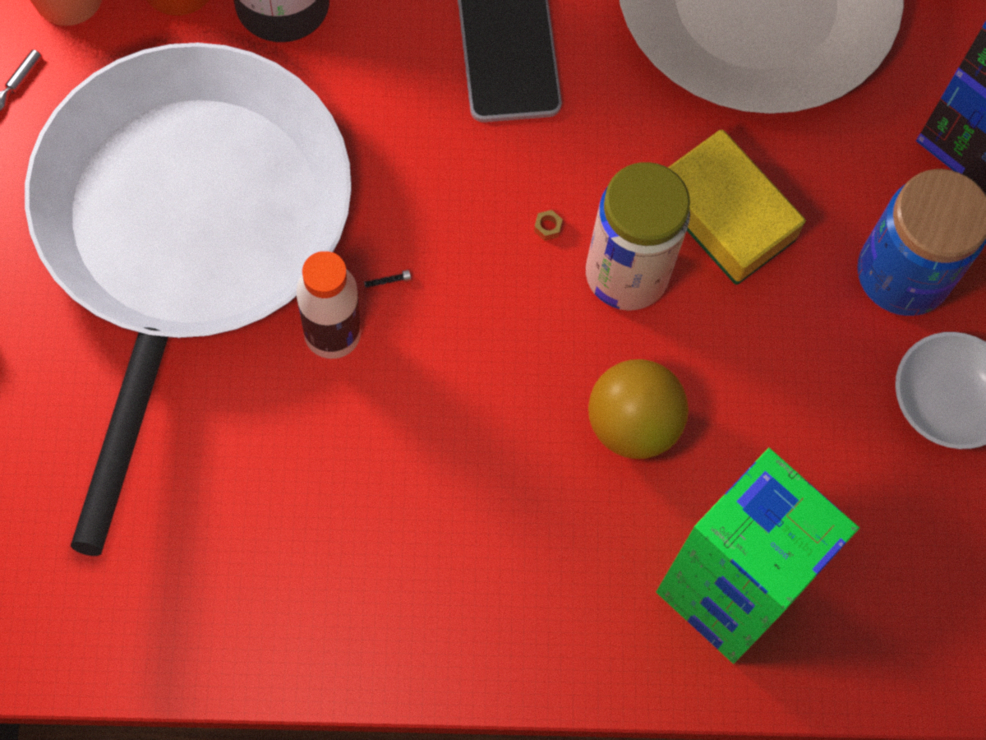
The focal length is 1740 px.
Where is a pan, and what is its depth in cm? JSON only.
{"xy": [180, 211], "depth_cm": 132.5}
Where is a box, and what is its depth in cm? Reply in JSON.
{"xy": [753, 555], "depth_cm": 106.0}
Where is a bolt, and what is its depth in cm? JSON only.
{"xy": [389, 279], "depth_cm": 131.0}
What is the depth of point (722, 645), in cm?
121.4
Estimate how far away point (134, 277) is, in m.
1.31
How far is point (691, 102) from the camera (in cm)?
137.7
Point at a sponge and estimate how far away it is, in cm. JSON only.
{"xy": [735, 208], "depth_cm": 130.7}
